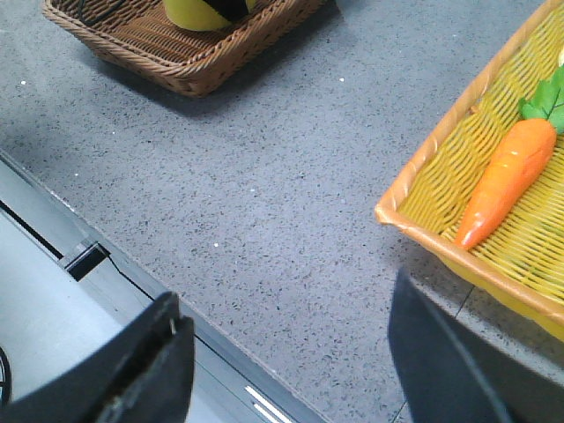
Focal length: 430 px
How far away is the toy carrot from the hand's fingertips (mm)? 296
